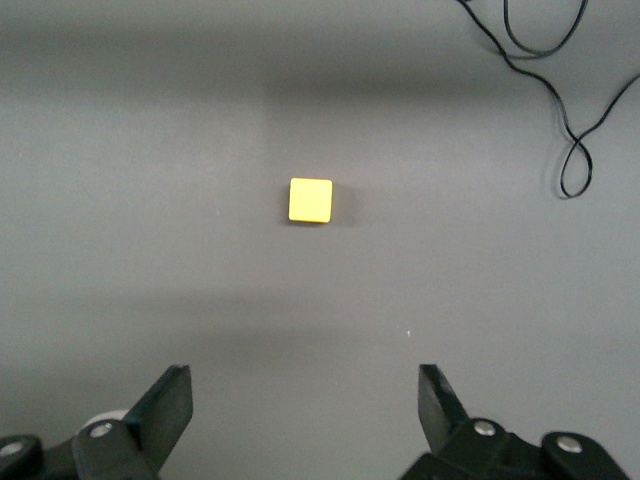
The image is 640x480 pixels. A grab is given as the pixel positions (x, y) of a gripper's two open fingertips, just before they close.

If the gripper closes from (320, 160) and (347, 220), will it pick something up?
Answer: No

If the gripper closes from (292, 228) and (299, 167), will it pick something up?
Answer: Yes

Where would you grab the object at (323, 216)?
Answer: [[285, 198], [339, 202]]

